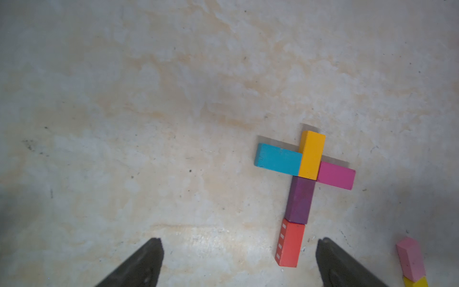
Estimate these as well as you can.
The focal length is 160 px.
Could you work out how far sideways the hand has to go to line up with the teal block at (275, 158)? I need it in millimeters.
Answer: right: 53
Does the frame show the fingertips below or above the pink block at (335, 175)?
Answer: below
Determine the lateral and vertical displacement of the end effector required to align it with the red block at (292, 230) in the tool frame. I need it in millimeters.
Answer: right: 79 and down: 101
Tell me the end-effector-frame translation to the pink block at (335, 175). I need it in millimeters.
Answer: right: 143, down: 44 and forward: 125
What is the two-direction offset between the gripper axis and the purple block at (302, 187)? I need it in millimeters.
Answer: right: 92 and down: 53
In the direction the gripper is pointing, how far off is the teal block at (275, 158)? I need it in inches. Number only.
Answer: 4.7
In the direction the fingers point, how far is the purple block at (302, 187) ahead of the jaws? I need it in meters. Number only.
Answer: 0.111
